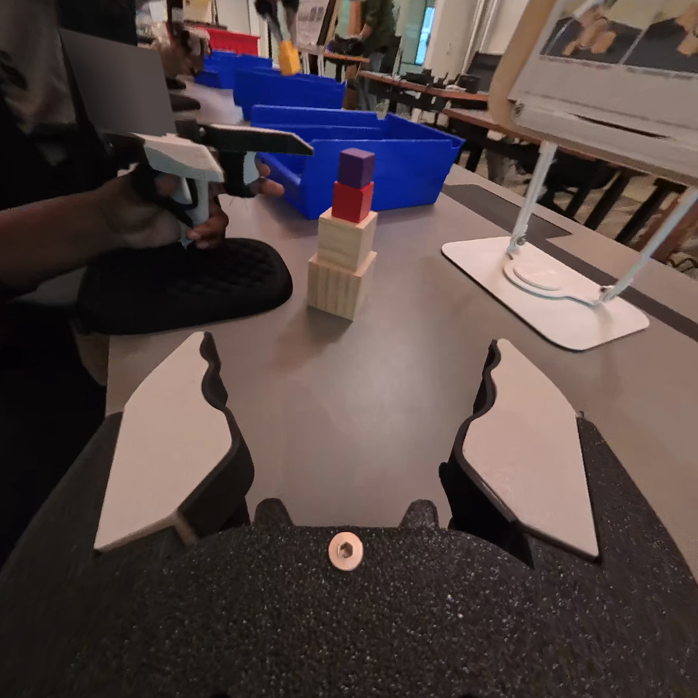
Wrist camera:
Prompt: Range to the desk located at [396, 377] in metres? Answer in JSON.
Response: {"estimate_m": 0.245}

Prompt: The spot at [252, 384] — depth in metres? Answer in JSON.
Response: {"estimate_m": 0.224}

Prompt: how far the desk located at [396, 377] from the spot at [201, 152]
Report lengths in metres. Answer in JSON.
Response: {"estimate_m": 0.206}

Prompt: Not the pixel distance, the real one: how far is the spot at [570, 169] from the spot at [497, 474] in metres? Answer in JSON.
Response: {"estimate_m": 2.009}

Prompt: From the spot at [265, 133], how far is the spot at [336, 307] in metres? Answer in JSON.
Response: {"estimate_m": 0.162}

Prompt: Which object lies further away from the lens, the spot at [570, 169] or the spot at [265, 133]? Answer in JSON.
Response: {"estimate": "spot at [570, 169]"}

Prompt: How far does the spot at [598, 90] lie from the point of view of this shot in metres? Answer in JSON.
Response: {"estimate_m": 0.263}

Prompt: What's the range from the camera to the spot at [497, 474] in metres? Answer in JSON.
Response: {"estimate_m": 0.066}

